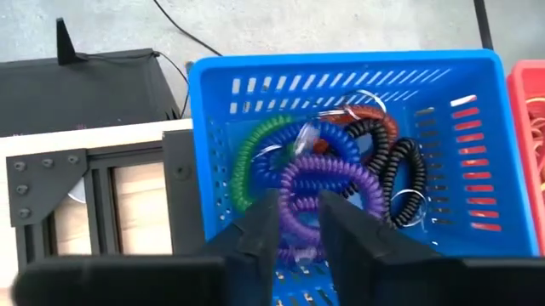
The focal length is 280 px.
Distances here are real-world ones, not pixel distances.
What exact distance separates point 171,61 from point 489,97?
1172mm

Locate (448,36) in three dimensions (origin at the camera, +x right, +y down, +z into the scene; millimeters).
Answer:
(928, -635, 1459)

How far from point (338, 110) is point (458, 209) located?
0.100 m

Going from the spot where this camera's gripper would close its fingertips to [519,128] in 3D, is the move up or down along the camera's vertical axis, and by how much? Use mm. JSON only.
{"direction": "up", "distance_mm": 33}

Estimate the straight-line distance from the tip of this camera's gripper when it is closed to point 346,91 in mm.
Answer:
77

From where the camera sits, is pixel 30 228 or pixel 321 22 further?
pixel 321 22

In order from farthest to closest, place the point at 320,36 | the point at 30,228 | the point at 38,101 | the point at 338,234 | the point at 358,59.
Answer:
the point at 320,36 → the point at 38,101 → the point at 30,228 → the point at 358,59 → the point at 338,234

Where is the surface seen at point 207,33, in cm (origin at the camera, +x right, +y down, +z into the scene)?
(-29.1, -52.8, 118.5)

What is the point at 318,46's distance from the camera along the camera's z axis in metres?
1.287

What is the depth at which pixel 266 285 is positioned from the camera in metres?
0.073

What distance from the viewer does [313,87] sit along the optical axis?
0.145 m

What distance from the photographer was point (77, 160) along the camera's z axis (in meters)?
0.244

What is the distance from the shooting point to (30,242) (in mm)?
232

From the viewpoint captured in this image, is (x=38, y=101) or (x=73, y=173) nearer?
(x=73, y=173)

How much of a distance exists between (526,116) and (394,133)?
65 mm

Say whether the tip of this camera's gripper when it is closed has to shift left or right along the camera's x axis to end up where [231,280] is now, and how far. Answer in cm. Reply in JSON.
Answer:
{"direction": "left", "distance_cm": 1.6}

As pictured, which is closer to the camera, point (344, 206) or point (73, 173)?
point (344, 206)

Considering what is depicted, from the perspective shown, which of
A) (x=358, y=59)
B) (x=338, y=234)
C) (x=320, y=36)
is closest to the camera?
(x=338, y=234)

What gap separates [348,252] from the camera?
7.3 cm

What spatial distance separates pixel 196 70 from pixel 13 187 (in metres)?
0.231

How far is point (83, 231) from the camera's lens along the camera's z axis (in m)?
0.251

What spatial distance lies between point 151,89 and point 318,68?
0.579 m

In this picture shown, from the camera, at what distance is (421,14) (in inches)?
56.62

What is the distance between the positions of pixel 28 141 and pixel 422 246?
31.5cm

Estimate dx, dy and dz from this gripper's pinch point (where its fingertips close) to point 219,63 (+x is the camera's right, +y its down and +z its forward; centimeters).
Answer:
(-3.3, -5.7, 0.3)

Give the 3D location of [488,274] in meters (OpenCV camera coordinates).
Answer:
(0.027, 0.015, 0.035)

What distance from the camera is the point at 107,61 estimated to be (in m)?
0.597
